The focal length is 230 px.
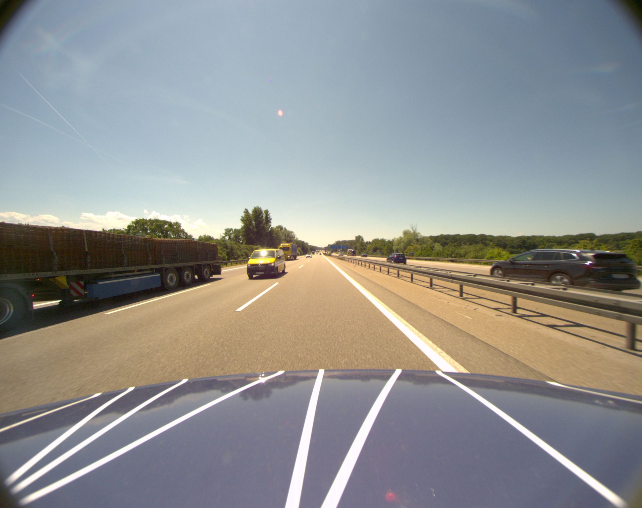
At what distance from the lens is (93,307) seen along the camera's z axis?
316 inches

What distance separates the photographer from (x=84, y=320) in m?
6.33

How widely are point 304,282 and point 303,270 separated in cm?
845

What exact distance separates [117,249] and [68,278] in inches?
73.6

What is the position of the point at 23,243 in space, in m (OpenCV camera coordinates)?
(-7.09, -0.24, 5.46)

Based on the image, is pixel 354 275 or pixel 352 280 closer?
pixel 352 280

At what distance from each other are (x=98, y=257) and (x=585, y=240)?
4012 cm

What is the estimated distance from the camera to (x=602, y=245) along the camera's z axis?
2479 centimetres

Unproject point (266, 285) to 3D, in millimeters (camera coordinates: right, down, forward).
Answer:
(-2901, 1669, 12164)

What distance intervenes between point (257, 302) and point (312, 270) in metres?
12.8

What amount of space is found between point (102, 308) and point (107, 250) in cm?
200

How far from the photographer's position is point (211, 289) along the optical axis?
452 inches

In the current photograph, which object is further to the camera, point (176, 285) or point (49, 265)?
point (176, 285)

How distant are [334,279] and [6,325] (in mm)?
11909

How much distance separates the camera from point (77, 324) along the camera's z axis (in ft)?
19.5

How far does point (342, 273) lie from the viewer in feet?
57.0

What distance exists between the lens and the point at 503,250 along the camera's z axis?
3489cm

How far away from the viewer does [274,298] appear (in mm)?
8471

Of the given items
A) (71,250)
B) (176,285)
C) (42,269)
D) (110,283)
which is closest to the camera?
(42,269)

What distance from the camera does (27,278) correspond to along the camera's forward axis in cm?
551

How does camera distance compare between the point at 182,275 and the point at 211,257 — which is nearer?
the point at 182,275

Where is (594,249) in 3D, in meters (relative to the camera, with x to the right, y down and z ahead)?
(29.19, -0.47, 24.05)

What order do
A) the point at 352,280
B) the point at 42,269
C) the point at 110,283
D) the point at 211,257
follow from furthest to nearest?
the point at 211,257
the point at 352,280
the point at 110,283
the point at 42,269
